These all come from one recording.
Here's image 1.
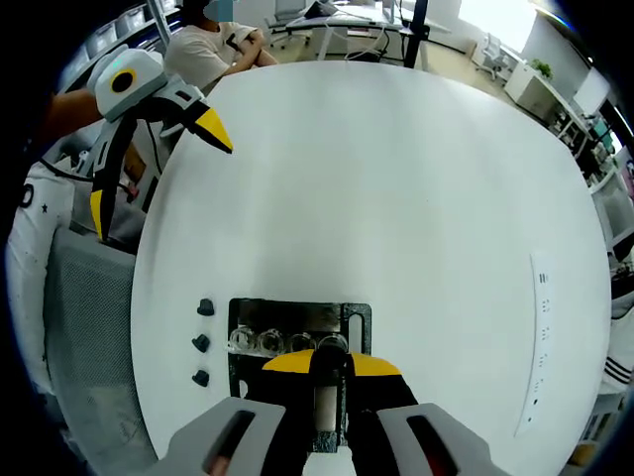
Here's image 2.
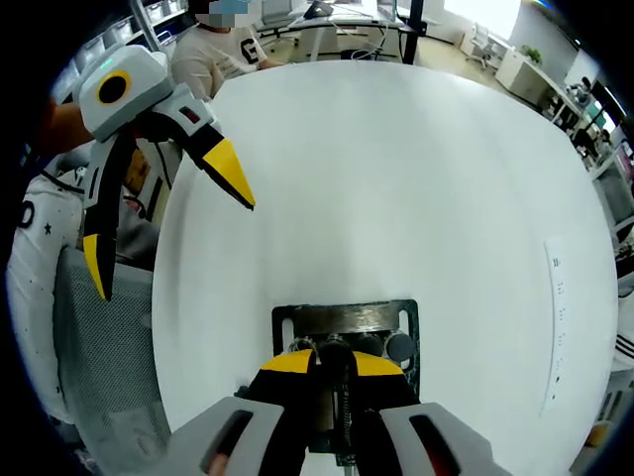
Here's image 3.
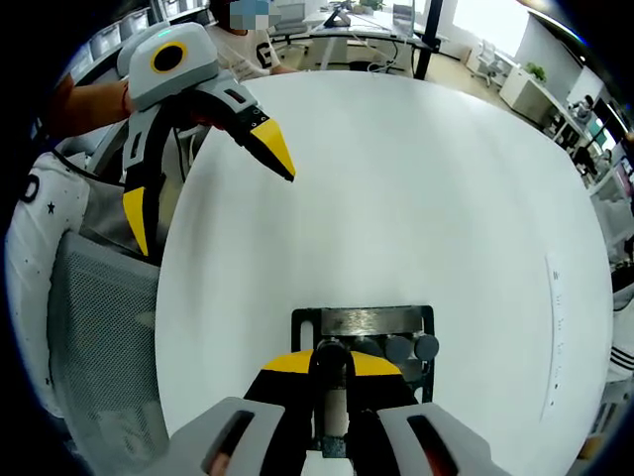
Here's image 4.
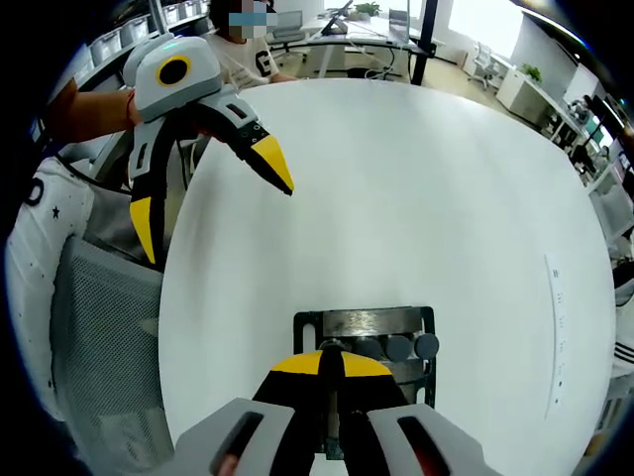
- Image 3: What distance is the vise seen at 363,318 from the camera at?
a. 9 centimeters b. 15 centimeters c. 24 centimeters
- b. 15 centimeters
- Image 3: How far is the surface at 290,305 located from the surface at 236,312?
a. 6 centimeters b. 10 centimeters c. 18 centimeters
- a. 6 centimeters
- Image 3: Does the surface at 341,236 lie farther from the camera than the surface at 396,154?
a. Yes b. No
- b. No
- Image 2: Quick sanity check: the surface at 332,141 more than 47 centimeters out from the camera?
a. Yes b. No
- b. No
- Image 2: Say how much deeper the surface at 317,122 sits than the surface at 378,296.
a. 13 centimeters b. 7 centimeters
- b. 7 centimeters
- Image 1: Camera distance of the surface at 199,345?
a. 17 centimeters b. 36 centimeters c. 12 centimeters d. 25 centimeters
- a. 17 centimeters
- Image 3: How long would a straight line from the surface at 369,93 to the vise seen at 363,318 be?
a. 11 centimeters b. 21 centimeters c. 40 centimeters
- c. 40 centimeters
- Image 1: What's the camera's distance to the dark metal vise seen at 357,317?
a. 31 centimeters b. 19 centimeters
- b. 19 centimeters
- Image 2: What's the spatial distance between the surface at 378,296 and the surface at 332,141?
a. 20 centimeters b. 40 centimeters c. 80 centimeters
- a. 20 centimeters
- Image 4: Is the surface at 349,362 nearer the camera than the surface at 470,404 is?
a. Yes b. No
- a. Yes
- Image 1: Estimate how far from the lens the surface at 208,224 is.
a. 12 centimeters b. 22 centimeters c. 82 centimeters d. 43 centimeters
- b. 22 centimeters
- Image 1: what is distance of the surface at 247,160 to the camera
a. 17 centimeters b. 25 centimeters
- b. 25 centimeters
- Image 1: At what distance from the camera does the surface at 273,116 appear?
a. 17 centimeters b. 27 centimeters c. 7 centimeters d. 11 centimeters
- b. 27 centimeters
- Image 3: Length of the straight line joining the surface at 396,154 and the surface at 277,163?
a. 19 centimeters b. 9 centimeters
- a. 19 centimeters
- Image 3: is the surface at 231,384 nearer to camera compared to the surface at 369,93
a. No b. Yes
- b. Yes
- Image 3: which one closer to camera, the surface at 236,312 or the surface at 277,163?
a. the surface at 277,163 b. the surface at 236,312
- a. the surface at 277,163
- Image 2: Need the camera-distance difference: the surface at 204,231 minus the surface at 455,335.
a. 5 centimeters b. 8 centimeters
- a. 5 centimeters
